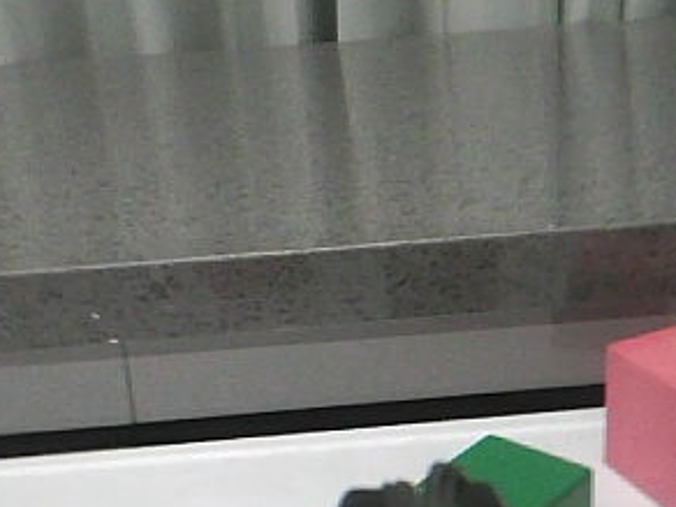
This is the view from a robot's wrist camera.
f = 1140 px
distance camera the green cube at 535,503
38.9 cm.
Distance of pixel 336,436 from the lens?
Roughly 53.9 cm from the viewpoint.
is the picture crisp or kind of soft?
it's a bit soft and grainy, without much fine detail.
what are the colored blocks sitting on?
a white surface
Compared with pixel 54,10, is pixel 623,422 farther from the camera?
no
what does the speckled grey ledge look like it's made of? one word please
stone
